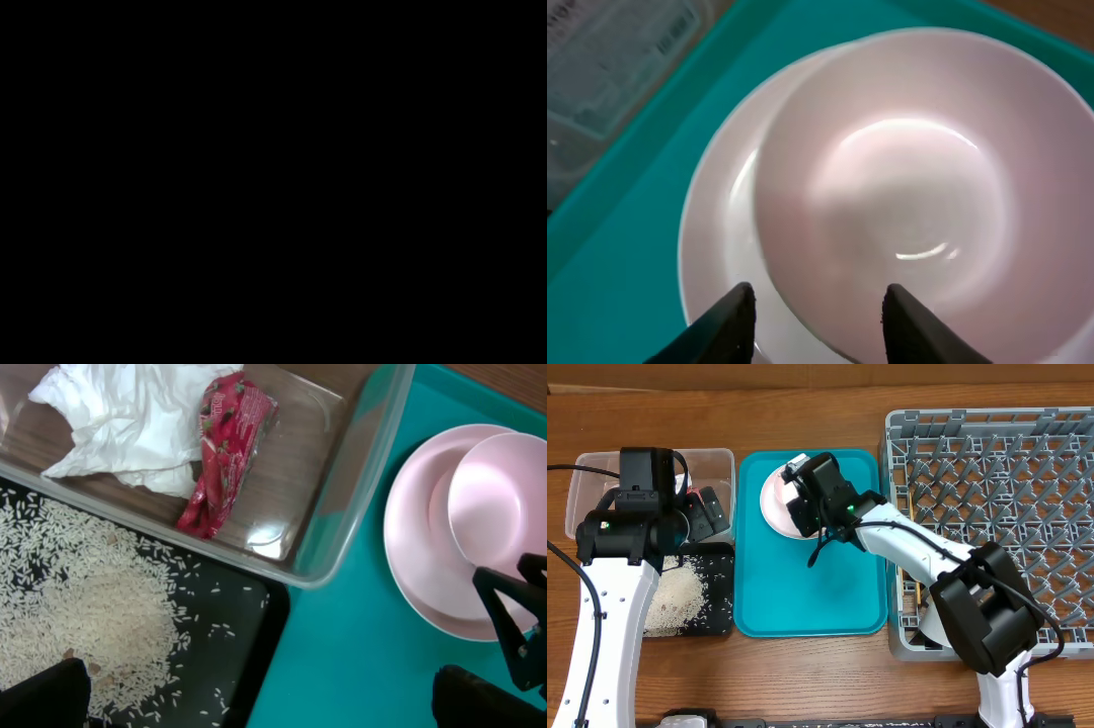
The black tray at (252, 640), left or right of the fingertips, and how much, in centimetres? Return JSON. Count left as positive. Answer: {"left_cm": 0.9}
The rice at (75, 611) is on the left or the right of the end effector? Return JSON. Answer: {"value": "left"}
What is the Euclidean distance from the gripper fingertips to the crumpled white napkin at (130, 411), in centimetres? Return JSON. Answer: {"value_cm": 23.2}
